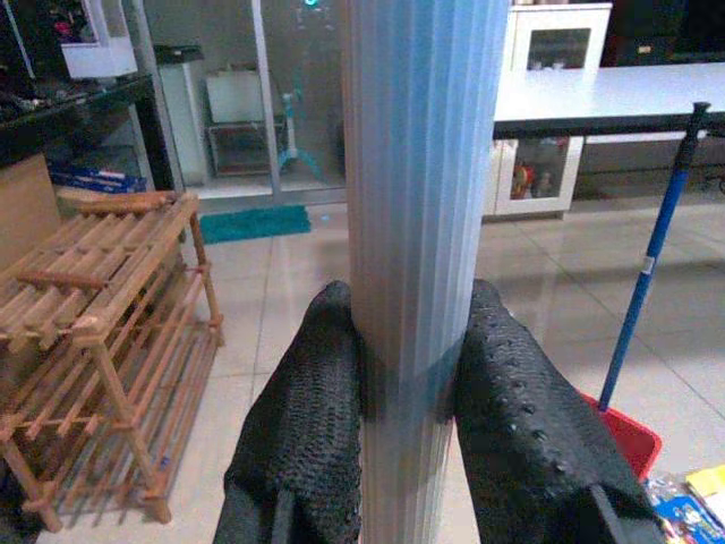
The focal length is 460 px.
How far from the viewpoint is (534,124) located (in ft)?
2.304

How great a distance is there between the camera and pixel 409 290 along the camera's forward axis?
0.223 feet

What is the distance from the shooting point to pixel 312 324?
3.17 inches

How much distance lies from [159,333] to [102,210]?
0.323m

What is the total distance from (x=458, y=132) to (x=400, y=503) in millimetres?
81

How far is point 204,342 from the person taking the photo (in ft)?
4.324

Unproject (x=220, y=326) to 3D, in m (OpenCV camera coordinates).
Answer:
(-0.410, 0.165, 1.315)

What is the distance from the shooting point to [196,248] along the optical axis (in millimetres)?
1221

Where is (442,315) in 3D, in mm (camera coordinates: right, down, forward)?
(12, 7, 70)

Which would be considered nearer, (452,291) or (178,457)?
(452,291)

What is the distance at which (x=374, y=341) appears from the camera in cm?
7.6

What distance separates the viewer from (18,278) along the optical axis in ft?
2.558

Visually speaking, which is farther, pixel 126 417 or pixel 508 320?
pixel 126 417

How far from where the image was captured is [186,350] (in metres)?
1.311

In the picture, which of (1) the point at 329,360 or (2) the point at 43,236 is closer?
(1) the point at 329,360

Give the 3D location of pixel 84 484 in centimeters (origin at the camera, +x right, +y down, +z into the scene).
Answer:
(-57.9, 44.9, 94.3)

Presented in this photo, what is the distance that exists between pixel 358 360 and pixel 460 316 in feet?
0.064

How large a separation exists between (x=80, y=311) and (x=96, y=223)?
0.372 metres

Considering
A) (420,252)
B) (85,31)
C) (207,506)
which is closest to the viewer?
(420,252)

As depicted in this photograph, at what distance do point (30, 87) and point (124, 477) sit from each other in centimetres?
87.4

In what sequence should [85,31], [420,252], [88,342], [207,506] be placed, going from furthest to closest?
[85,31], [207,506], [88,342], [420,252]

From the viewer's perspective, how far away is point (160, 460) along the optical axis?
3.065 feet

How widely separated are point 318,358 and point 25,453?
1.034 meters
